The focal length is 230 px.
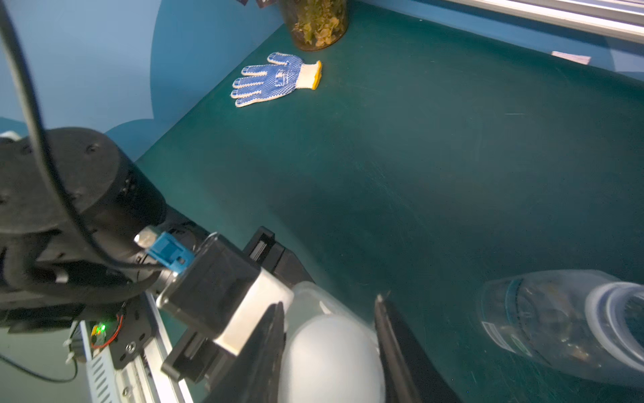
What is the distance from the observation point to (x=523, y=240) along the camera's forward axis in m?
0.282

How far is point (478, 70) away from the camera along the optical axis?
40.3 centimetres

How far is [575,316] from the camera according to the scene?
0.138m

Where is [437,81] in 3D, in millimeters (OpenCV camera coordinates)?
(211, -183, 415)

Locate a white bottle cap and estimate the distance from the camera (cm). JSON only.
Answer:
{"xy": [331, 356], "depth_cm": 7.5}

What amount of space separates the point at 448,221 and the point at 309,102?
0.334 meters

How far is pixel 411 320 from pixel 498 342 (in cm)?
8.5

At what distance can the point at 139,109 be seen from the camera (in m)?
0.532

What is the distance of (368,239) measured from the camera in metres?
0.329

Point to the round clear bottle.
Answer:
(557, 324)

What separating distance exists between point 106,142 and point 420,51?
51.4 cm

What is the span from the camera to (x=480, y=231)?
0.298 meters

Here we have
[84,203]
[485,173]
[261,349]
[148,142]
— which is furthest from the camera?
[148,142]

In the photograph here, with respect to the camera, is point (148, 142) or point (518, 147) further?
point (148, 142)

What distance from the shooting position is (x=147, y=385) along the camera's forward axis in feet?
1.044

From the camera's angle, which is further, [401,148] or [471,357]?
[401,148]

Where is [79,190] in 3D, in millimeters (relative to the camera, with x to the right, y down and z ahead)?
(-145, 1, 134)

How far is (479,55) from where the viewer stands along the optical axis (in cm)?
41.5

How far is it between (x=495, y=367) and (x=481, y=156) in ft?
0.817
